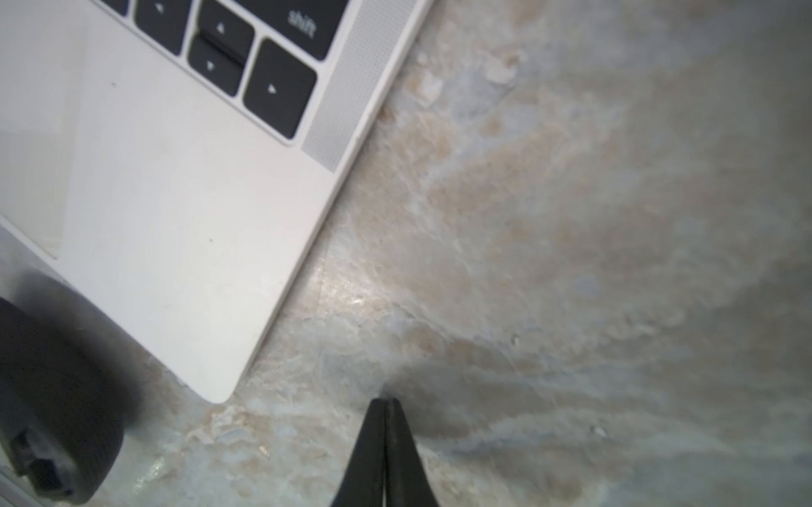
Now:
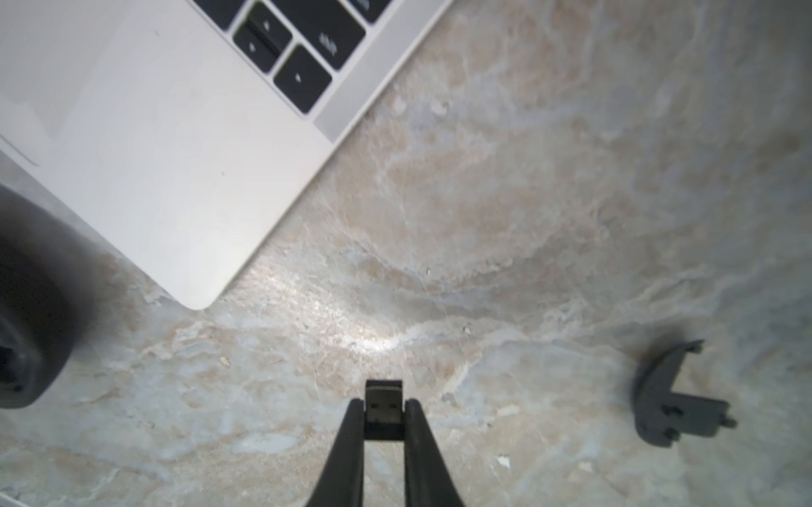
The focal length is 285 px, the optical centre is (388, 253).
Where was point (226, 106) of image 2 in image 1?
[201, 153]
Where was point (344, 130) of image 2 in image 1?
[345, 152]
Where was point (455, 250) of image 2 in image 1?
[560, 304]
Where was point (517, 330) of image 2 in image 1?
[706, 435]
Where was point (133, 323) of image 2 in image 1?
[174, 406]
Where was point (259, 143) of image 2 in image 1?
[246, 192]
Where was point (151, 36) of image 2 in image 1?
[114, 89]
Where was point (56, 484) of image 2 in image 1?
out of view
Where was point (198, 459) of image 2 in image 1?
out of view
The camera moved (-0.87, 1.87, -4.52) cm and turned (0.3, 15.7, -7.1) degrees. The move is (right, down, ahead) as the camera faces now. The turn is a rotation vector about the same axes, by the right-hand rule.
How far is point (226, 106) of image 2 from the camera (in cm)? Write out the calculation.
In image 1: (201, 153)
Lens distortion: small, but non-square pixels can throw off triangulation
Depth ≈ 11.3 cm
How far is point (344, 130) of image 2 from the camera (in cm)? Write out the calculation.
In image 1: (345, 152)
Lens distortion: small
Corrected for the turn = (345, 152) rotated by (-0.3, -15.7, 7.1) degrees = (274, 136)
Parallax in x = 274 - 344 = -70 px
Pixels from centre = 274 - 388 = -114 px
Depth = (focal length * move right - pixels from centre * move ahead) / parallax = (285 * (-0.87) - (-114) * (-4.52)) / (-70) = (-247.95 - 515.28) / (-70) = -763.23 / (-70) = 10.9 cm
